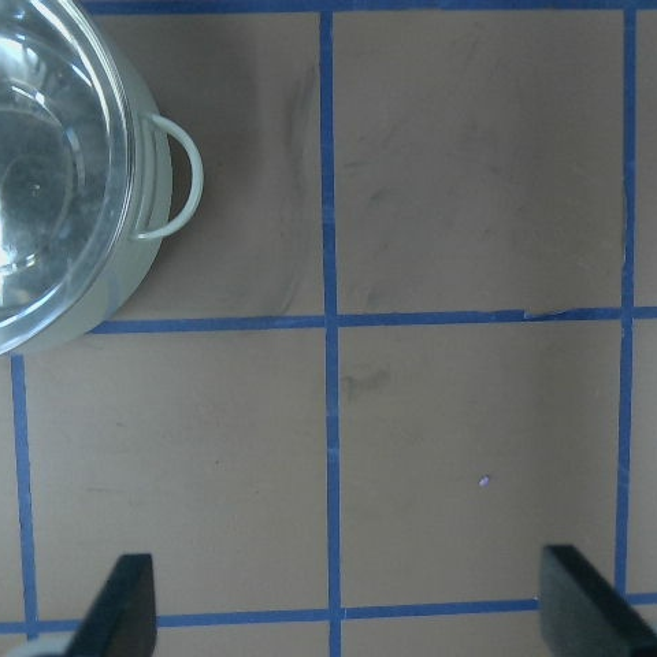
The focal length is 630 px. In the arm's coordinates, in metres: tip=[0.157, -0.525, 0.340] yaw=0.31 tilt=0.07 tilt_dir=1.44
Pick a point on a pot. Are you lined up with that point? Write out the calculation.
Pot: pixel (13, 174)
Spot straight below the gripper: (299, 390)
Error right in the picture ≈ -0.184 m
Error up in the picture ≈ 0.153 m
Picture right, in the arm's axes = (cos(yaw), sin(yaw)) = (cos(0.31), sin(0.31)) = (0.952, 0.305)
Picture up, in the arm's axes = (-sin(yaw), cos(yaw)) = (-0.305, 0.952)
Move = error right × picture right + error up × picture up = -0.184 × (0.952, 0.305) + 0.153 × (-0.305, 0.952) = (-0.222, 0.090) m
New position = tip + move = (0.157, -0.525) + (-0.222, 0.090) = (-0.065, -0.435) m
Length of the move = √((-0.222)² + 0.090²) = 0.240 m
Lined up (within 0.02 m)? 0.240 ≥ 0.02, so no
